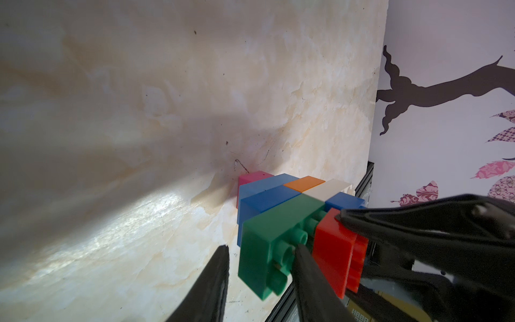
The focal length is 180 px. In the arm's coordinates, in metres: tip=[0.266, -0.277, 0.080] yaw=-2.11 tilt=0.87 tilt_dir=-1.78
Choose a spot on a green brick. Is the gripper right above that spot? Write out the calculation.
Green brick: at (267, 223)
Going straight down, the gripper lands at: (259, 256)
Offset right in the image ≈ 0.006 m
Offset up in the image ≈ 0.016 m
Image right, in the arm's axes = (cos(yaw), sin(yaw)) = (cos(-2.11), sin(-2.11)) = (-0.513, -0.858)
Image up, in the arm's axes = (-sin(yaw), cos(yaw)) = (0.858, -0.513)
Move = offset right × image right + offset up × image up = 0.006 × (-0.513, -0.858) + 0.016 × (0.858, -0.513) = (0.011, -0.013) m
Target = tip + move = (0.266, -0.277) + (0.011, -0.013) = (0.277, -0.290) m
Distance to move = √(0.011² + (-0.013)²) = 0.017 m
Lined up (within 0.02 m)? 0.017 < 0.02, so yes
